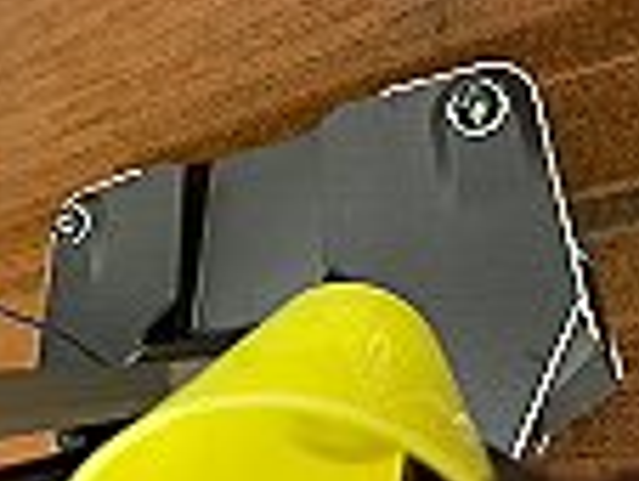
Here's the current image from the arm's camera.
camera-to-orange bowl at <313, 404> distance - 96 mm
closer to camera (the point at <489, 36> vs the point at <455, 178>) - The point at <455, 178>
est. distance the point at <455, 178> to the orange bowl at <313, 404> - 410 mm
depth to the point at <602, 336> - 415 mm
depth at the point at <206, 116> - 920 mm
camera-to-point at <251, 19> distance - 901 mm
the point at <53, 314> camera range - 700 mm
the point at <48, 70> depth value - 1136 mm
